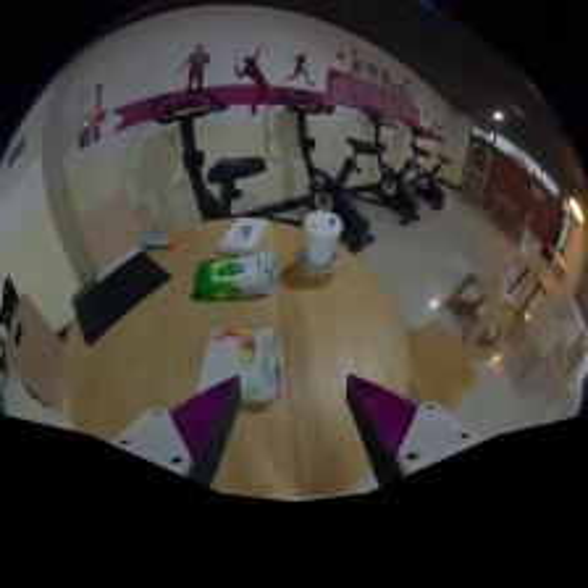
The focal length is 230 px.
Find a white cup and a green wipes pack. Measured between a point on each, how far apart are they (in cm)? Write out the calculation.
White cup: pixel (321, 229), depth ≈ 49.5 cm
Green wipes pack: pixel (234, 276), depth ≈ 52.2 cm
Difference in the image plane ≈ 22.3 cm
Depth difference = 52.2 - 49.5 = 2.7 cm
Straight-line distance = √(difference in the image plane² + depth difference²) = √(22.3² + 2.7²) = 22.5 cm
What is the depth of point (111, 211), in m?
0.99
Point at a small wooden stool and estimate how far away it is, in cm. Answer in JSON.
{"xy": [481, 350], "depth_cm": 123.2}
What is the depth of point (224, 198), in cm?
117.1
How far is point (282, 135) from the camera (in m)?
1.99
